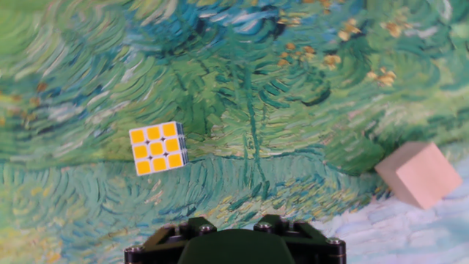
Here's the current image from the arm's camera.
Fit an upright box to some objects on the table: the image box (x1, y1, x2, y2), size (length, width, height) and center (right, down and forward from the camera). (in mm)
- pink wooden cube: [375, 142, 462, 209]; [67, 66, 58]; [226, 53, 419] mm

